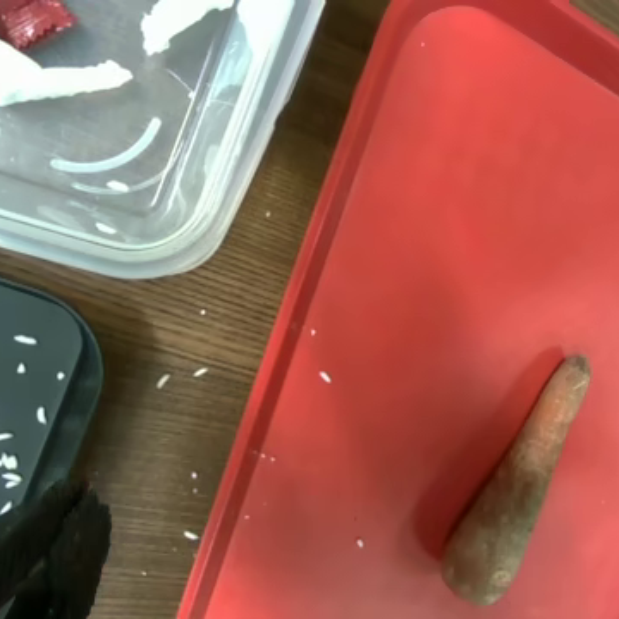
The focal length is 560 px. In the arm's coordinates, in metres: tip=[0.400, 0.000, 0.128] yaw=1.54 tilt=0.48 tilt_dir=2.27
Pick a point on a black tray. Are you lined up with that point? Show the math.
Black tray: at (64, 372)
Going straight down, the gripper lands at: (243, 348)
Gap right in the image ≈ -0.065 m
Gap up in the image ≈ -0.004 m
Image right, in the arm's axes = (cos(yaw), sin(yaw)) = (cos(1.54), sin(1.54)) = (0.031, 1.000)
Image up, in the arm's axes = (-sin(yaw), cos(yaw)) = (-1.000, 0.031)
Move = gap right × image right + gap up × image up = -0.065 × (0.031, 1.000) + (-0.004) × (-1.000, 0.031) = (0.002, -0.065) m
Target = tip + move = (0.400, 0.000) + (0.002, -0.065) = (0.402, -0.065) m
Length of the move = √(0.002² + (-0.065)²) = 0.065 m
Lined up (within 0.02 m)? 0.065 ≥ 0.02, so no
